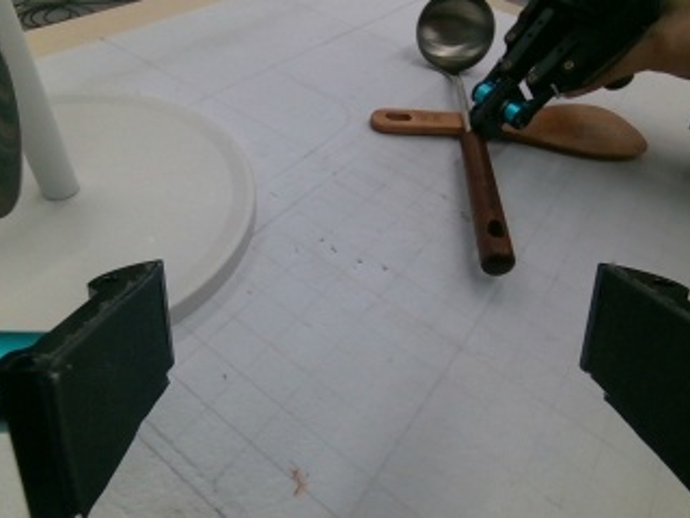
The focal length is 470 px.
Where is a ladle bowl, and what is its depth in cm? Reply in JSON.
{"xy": [456, 33], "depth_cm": 41.8}
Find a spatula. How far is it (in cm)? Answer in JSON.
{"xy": [585, 130], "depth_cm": 37.6}
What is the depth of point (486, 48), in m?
0.425
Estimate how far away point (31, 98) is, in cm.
21.1
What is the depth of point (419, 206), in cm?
29.8
